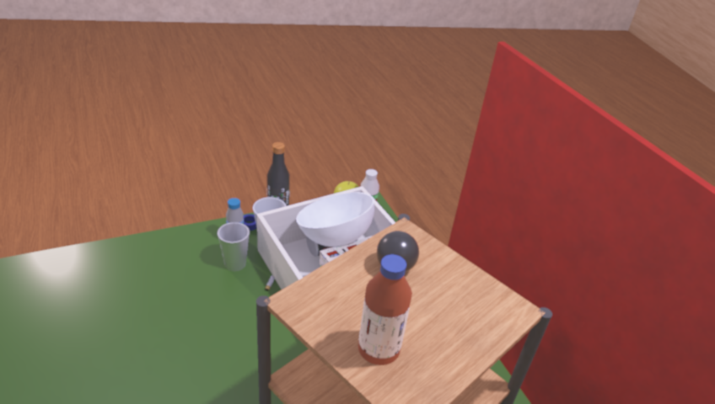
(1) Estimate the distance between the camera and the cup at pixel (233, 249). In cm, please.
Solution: 136.1 cm
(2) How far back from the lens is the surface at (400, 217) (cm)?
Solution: 101.4 cm
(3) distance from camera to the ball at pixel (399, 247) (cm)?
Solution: 86.0 cm
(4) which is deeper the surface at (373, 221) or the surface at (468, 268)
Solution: the surface at (373, 221)
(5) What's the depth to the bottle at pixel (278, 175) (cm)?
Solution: 148.8 cm
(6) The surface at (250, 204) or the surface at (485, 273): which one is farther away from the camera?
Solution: the surface at (250, 204)
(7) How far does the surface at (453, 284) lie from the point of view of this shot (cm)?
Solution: 89.5 cm
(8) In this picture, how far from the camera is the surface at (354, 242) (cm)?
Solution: 135.9 cm
